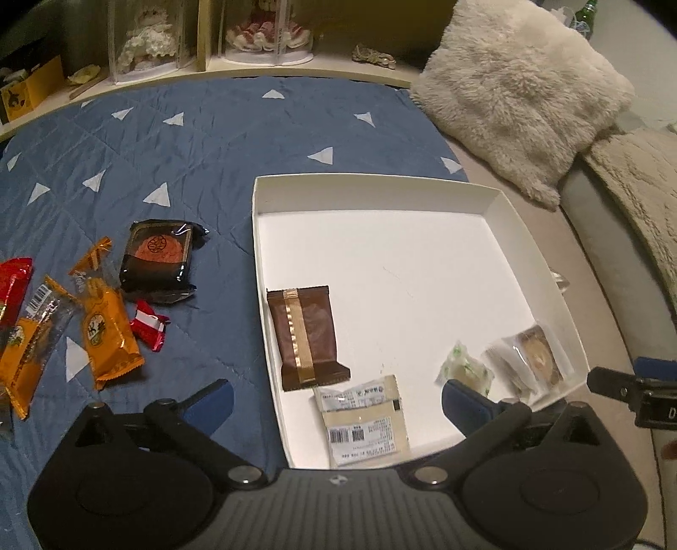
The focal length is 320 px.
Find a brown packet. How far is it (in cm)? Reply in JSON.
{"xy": [307, 336], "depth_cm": 25.8}
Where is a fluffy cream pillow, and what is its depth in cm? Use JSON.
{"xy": [521, 93], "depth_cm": 36.4}
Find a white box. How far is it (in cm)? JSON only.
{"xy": [499, 199], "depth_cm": 37.2}
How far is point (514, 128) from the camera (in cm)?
41.2
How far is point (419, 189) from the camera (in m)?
0.348
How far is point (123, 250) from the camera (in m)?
0.267
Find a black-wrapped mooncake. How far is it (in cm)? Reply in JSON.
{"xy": [157, 262], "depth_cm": 24.7}
